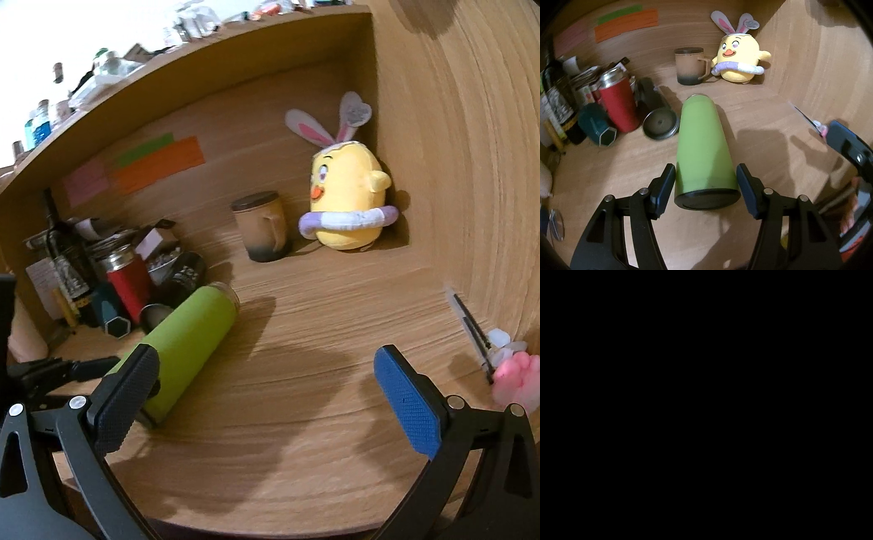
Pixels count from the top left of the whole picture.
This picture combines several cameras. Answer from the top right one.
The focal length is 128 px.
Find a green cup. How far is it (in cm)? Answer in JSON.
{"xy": [704, 149], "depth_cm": 12.3}
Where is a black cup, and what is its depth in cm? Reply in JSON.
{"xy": [657, 116], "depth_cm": 19.1}
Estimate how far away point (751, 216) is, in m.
0.127
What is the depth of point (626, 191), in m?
0.145
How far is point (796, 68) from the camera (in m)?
0.263
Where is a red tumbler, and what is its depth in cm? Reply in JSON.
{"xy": [618, 104], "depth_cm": 18.1}
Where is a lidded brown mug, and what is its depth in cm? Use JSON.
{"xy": [689, 66], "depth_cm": 33.4}
